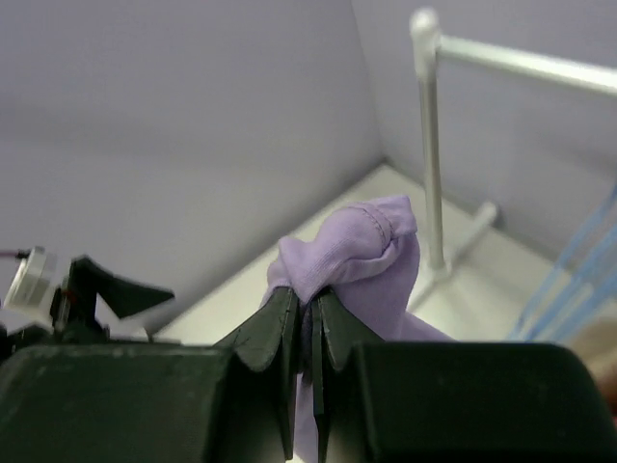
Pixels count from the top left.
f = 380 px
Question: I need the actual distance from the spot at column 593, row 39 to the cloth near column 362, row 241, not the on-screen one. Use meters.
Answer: 0.507 metres.

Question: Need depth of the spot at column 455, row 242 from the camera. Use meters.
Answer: 0.755 metres.

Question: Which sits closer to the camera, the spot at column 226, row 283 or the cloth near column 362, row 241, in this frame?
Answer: The cloth near column 362, row 241.

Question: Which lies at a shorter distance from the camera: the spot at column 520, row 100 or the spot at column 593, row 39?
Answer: The spot at column 593, row 39.

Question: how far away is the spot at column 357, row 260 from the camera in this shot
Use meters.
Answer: 0.125 metres.

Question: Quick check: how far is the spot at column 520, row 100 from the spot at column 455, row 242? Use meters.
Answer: 0.287 metres.

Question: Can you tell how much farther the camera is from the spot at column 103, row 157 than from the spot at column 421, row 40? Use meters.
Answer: 0.248 metres.

